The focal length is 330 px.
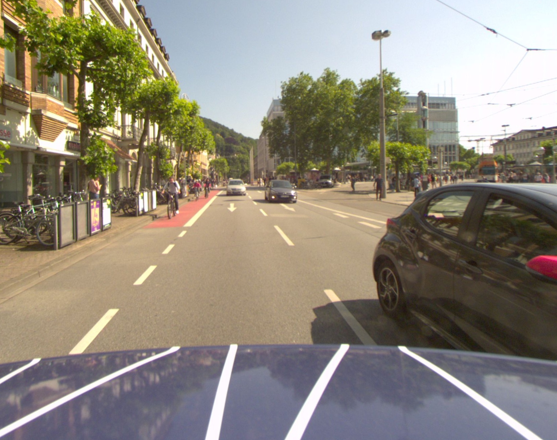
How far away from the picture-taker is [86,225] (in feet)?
25.8

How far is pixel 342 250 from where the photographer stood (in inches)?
334

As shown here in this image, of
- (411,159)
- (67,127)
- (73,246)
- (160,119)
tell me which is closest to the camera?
(73,246)

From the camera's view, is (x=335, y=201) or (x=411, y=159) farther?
(x=411, y=159)

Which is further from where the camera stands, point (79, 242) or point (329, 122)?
point (329, 122)

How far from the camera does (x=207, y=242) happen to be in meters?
8.65

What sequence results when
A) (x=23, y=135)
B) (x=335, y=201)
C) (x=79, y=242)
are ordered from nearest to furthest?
(x=79, y=242)
(x=23, y=135)
(x=335, y=201)

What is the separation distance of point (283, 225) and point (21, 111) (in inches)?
434

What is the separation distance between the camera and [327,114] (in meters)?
42.6

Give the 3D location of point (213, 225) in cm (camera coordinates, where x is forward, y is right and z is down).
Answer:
(1152, -236, 20)

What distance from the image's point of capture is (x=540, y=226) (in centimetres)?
293

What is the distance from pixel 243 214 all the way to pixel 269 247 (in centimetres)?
664

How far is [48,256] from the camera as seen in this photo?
6679mm

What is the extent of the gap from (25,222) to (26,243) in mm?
736

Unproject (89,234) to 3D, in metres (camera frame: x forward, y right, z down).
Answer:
(8.04, -4.91, 0.40)

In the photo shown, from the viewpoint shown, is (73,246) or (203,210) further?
(203,210)

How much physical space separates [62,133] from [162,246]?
1033 centimetres

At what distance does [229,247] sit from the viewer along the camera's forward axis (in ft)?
27.4

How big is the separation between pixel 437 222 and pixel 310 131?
45.7m

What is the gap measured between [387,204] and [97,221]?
19.8 metres

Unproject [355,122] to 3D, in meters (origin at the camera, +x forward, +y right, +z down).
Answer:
(46.91, 10.54, -13.85)

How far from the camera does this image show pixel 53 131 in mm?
12995

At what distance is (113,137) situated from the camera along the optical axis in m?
20.8
